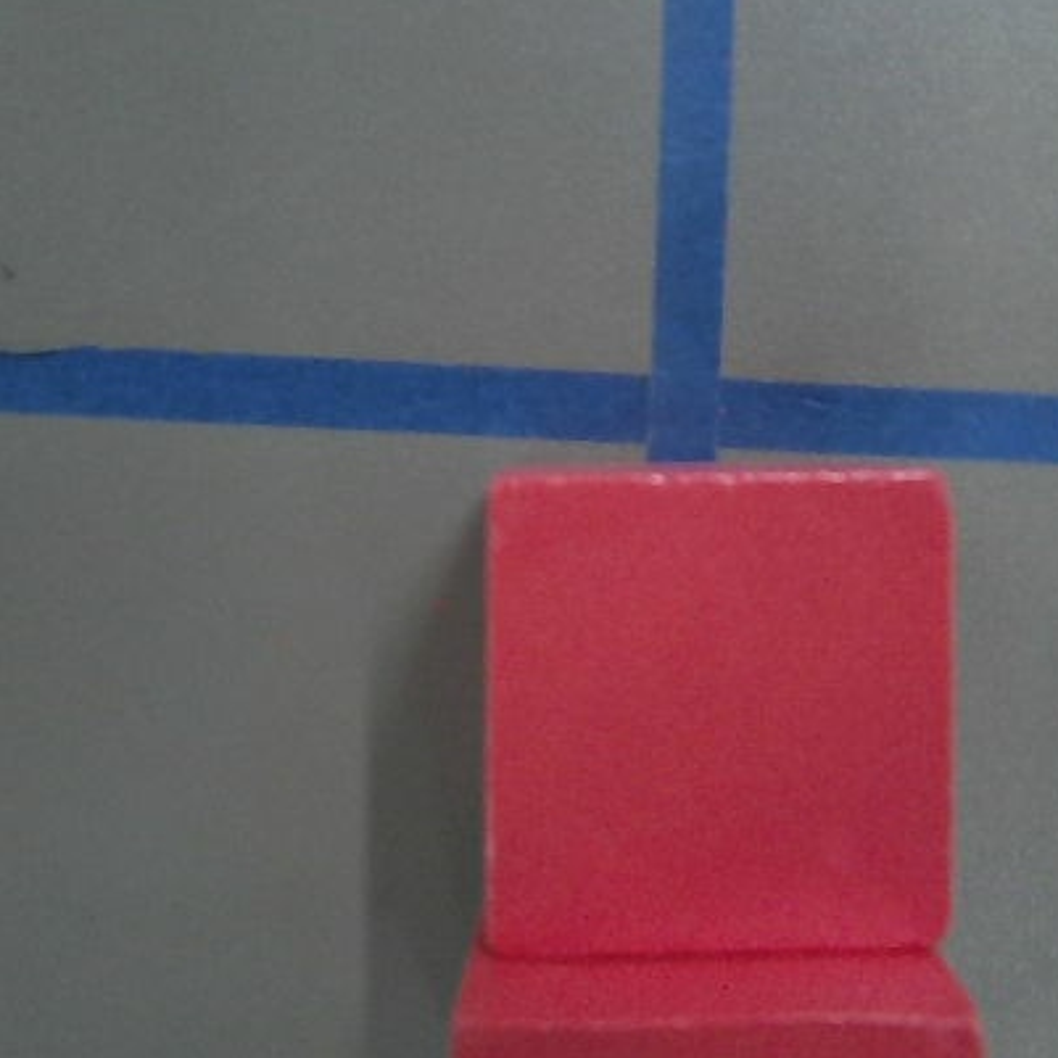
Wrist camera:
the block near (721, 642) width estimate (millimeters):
52
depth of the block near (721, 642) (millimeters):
137
